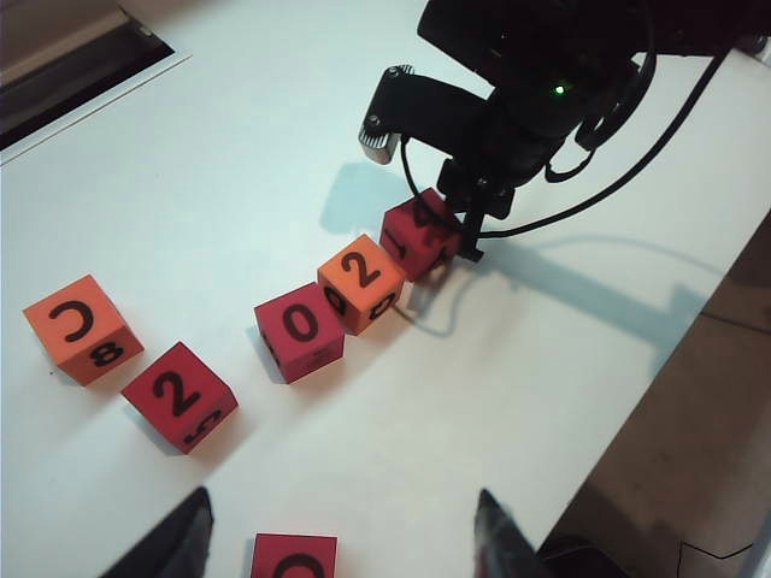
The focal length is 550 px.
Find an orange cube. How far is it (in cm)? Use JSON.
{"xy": [81, 330], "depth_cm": 38.2}
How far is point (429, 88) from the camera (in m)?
0.375
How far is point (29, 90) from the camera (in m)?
0.527
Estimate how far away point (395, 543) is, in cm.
39.4
